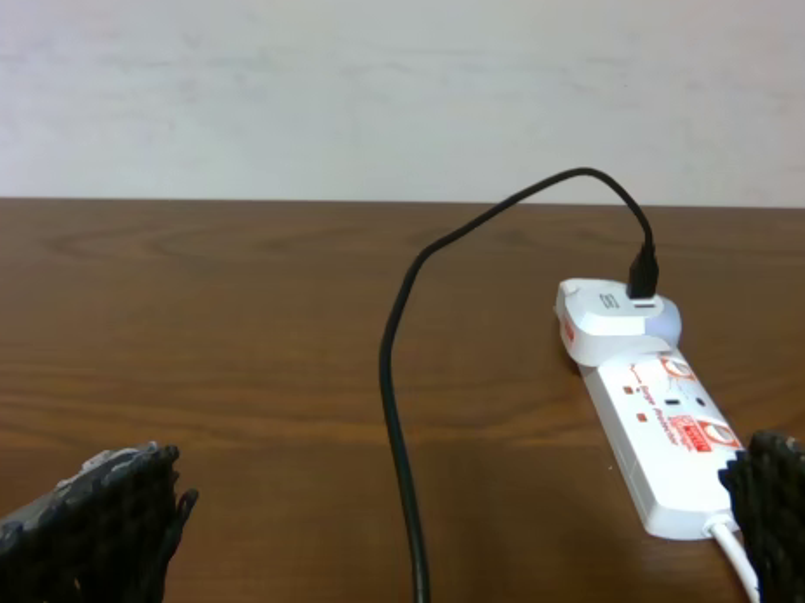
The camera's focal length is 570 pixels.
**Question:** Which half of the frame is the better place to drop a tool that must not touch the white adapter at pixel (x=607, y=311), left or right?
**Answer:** left

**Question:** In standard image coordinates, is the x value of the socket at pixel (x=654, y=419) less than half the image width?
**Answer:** no

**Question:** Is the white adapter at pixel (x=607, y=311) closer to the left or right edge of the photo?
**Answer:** right

